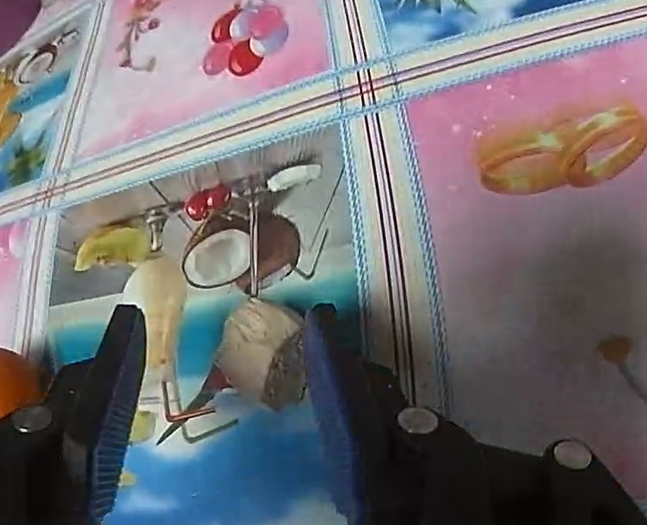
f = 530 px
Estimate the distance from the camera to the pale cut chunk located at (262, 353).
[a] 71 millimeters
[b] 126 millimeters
b
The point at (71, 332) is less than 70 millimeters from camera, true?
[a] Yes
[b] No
b
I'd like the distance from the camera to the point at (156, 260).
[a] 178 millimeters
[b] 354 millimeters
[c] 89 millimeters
a
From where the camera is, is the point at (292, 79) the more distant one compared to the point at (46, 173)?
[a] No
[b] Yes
a
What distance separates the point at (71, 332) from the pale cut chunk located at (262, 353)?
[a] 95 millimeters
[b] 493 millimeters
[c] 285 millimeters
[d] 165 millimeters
a
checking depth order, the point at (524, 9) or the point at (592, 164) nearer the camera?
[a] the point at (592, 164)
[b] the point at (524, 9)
a
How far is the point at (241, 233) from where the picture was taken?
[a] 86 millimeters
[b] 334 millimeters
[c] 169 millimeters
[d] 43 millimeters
c
